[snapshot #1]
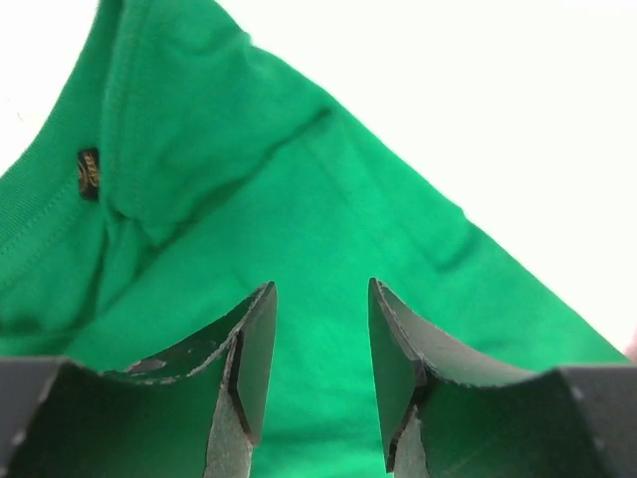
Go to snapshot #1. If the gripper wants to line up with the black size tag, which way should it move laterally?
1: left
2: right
1: left
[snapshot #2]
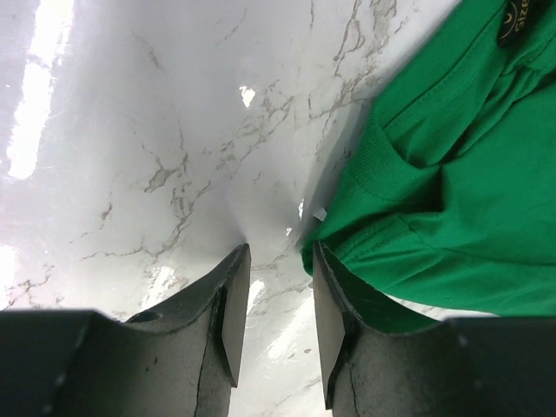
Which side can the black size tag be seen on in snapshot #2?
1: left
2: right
2: right
